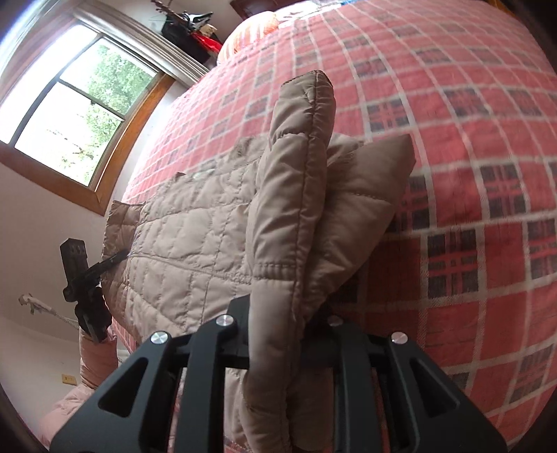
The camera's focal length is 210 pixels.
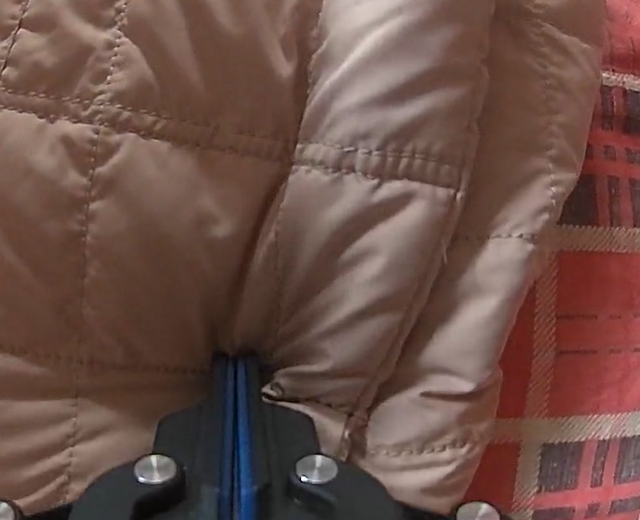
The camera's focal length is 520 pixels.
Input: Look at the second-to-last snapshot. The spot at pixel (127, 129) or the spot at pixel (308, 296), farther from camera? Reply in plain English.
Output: Looking at the spot at pixel (127, 129) and the spot at pixel (308, 296), the one further back is the spot at pixel (127, 129).
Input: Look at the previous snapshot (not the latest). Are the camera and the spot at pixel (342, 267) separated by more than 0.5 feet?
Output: nope
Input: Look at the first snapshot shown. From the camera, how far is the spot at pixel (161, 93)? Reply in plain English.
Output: From where the picture was taken, the spot at pixel (161, 93) is about 4.9 feet away.
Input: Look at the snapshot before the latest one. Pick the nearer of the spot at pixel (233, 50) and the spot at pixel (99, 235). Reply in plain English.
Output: Between the spot at pixel (99, 235) and the spot at pixel (233, 50), the nearer to the camera turns out to be the spot at pixel (233, 50).
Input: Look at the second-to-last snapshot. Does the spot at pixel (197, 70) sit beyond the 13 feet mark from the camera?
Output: nope
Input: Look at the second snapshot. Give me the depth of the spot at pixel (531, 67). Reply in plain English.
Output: The distance between the lens and the spot at pixel (531, 67) is 0.4 feet.
